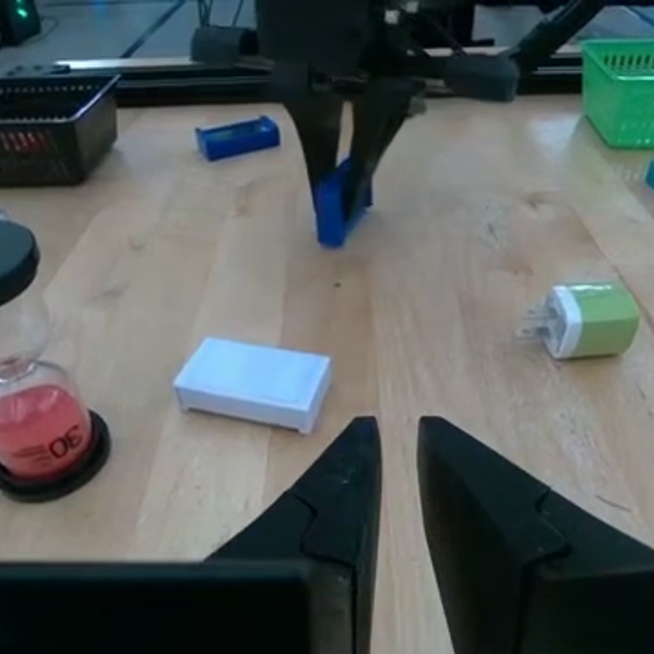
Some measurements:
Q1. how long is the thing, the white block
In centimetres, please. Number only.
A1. 6.3

